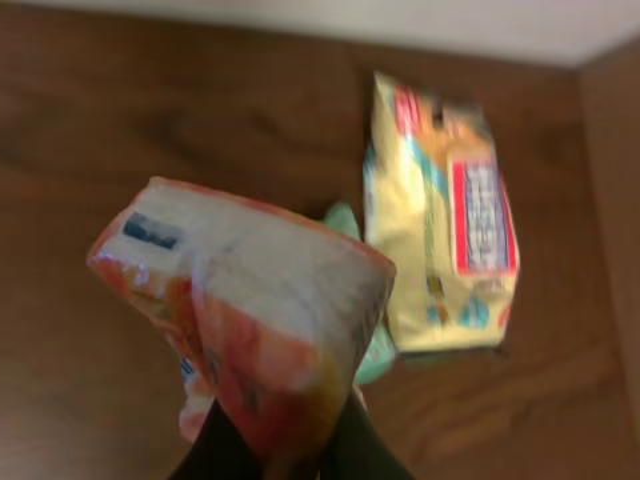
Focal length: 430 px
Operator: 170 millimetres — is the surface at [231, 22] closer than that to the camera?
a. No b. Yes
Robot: a.
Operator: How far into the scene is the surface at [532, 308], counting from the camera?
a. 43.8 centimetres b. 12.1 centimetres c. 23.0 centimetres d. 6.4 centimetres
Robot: a.
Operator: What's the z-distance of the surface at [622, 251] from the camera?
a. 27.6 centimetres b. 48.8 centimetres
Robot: b.
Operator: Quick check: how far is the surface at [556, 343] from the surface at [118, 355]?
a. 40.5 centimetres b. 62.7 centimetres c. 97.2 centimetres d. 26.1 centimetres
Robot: a.
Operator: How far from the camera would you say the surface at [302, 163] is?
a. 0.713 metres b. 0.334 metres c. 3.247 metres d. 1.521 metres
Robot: b.
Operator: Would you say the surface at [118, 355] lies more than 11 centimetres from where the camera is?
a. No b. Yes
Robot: b.
